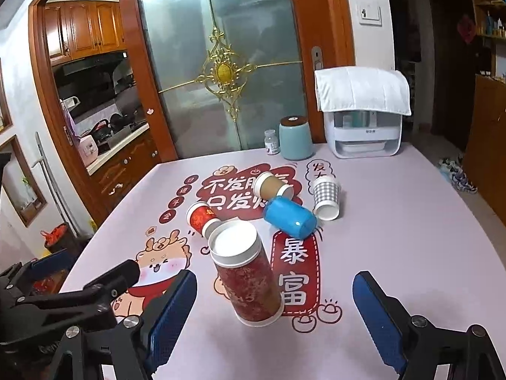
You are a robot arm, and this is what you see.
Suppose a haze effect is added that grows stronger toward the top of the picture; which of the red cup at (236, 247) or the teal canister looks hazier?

the teal canister

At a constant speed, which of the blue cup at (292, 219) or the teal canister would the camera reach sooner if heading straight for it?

the blue cup

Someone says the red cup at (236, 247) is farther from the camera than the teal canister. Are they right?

no

